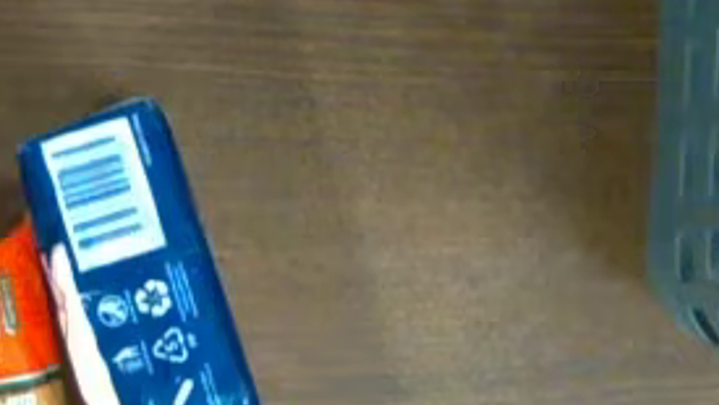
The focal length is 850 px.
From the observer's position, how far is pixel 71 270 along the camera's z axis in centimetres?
27.4

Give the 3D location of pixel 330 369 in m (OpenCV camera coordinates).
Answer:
(-0.013, 0.072, 0.364)

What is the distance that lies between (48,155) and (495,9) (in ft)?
0.687

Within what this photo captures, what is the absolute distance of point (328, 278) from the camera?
367 millimetres

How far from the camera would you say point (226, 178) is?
36.2 cm

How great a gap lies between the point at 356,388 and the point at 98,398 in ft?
0.409

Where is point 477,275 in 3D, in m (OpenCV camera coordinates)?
(0.049, 0.033, 0.381)

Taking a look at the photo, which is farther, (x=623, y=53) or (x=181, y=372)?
(x=623, y=53)

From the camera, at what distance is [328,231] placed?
369 mm

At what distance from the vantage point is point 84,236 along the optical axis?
0.275m

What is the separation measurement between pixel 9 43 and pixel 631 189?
277mm

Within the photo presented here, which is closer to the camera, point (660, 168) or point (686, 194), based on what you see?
point (686, 194)

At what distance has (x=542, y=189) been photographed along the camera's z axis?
390mm

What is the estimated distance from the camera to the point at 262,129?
1.205ft

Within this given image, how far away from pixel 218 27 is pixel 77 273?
0.458 feet

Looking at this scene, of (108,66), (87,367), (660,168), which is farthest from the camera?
(660,168)

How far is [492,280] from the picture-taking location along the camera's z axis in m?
0.382

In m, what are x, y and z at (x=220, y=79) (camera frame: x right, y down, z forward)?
(-0.060, -0.052, 0.366)

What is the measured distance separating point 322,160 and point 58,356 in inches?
5.45

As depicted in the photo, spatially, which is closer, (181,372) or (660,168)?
(181,372)

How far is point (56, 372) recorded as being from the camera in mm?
311

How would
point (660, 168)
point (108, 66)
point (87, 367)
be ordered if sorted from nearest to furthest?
point (87, 367) → point (108, 66) → point (660, 168)

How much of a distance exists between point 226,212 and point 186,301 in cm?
8.6
